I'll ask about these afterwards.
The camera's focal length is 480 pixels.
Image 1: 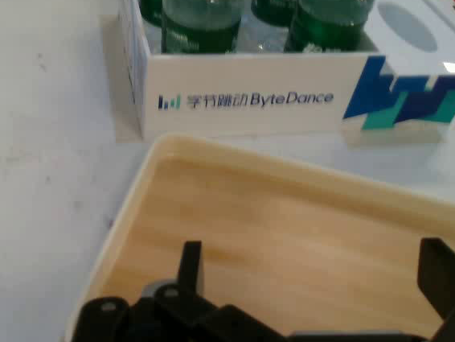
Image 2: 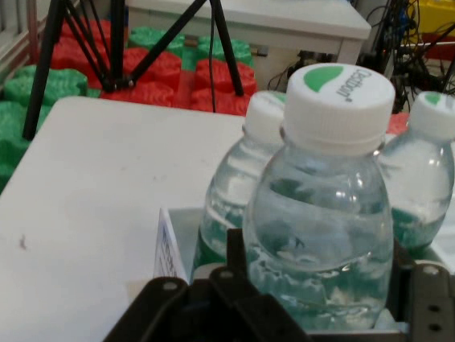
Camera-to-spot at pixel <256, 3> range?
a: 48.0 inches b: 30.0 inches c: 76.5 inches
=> a
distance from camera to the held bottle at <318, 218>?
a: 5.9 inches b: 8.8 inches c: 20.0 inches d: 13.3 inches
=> a
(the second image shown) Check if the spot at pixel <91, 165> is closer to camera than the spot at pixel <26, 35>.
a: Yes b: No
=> a
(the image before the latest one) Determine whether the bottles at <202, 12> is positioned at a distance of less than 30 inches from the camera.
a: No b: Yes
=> b
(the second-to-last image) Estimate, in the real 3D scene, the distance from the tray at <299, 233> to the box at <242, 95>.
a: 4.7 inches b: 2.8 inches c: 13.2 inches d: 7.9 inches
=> a
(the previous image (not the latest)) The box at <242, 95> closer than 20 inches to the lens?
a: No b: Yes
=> b
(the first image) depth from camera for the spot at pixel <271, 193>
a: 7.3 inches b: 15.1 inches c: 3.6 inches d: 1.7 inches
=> b
